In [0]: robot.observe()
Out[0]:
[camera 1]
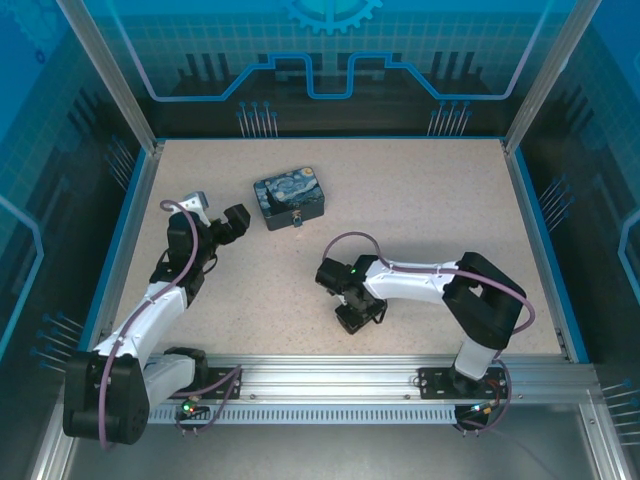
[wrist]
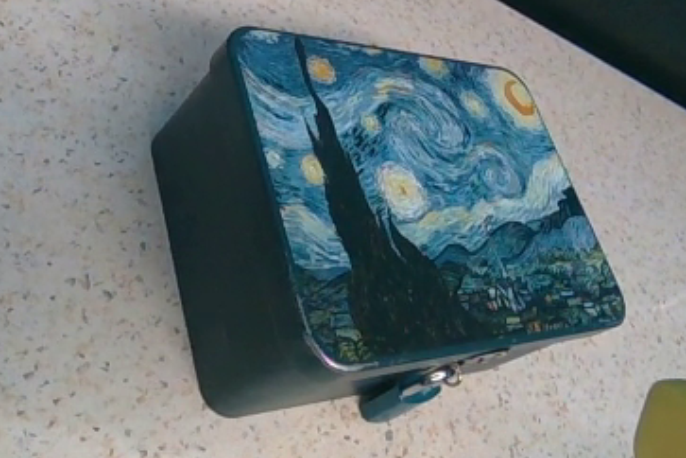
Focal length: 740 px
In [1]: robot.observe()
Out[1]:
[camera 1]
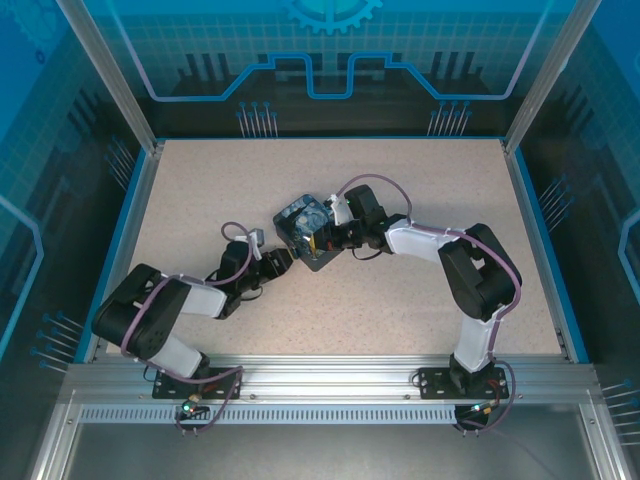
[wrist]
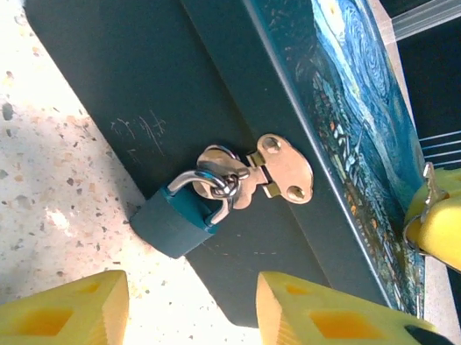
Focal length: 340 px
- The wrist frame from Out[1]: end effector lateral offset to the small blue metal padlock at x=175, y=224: 6mm to the left
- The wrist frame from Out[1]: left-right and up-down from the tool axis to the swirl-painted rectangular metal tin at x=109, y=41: 26mm to the left, then 59mm up
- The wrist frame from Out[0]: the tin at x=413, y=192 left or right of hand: right
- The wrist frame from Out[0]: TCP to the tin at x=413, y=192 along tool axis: 172mm
